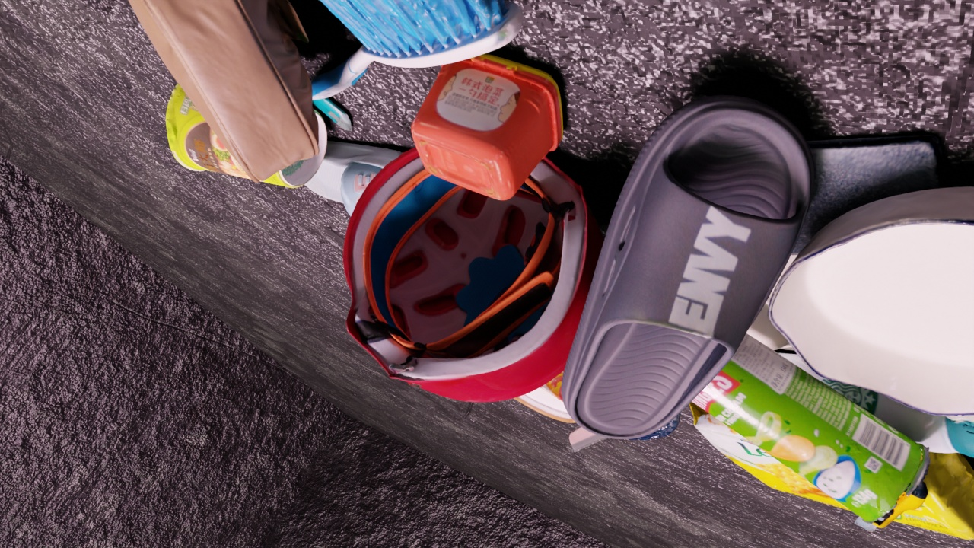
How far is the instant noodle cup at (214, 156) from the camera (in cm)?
69.4
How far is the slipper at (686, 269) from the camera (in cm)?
43.4
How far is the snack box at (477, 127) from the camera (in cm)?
49.3
